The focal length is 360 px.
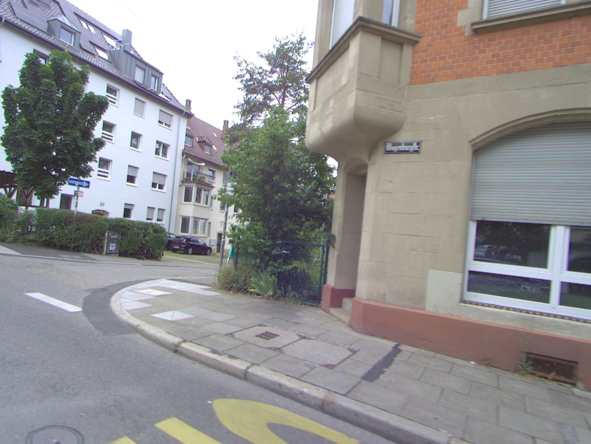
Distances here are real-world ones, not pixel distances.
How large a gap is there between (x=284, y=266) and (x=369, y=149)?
3.11m

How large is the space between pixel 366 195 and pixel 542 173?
2884mm

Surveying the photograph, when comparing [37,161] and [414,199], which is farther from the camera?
[37,161]

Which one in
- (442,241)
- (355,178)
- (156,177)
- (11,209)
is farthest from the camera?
(156,177)

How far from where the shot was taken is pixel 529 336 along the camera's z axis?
4.67 meters

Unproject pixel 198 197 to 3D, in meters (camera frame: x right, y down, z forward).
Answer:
(-10.16, -2.52, 38.06)

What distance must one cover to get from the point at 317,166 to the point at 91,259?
1023 cm

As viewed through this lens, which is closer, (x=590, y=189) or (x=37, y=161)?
(x=590, y=189)

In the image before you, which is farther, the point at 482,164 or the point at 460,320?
the point at 482,164

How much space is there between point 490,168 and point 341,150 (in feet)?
8.10

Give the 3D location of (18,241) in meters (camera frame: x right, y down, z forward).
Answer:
(-10.41, 0.71, 13.39)

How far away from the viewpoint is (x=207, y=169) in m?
39.3

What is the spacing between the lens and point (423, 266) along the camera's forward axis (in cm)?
547

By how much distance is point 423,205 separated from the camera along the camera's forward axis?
5544mm

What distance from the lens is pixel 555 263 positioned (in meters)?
4.94

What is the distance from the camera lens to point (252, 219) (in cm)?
897

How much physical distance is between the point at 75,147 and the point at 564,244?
16.9m

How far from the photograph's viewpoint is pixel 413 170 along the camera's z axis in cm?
567

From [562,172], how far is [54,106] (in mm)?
17088

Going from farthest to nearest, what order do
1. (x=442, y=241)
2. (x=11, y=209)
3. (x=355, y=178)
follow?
(x=11, y=209) → (x=355, y=178) → (x=442, y=241)

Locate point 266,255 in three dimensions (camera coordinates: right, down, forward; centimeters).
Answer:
(-67, 73, 836)

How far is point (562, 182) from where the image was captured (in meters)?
4.94

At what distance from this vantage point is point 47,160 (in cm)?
1454
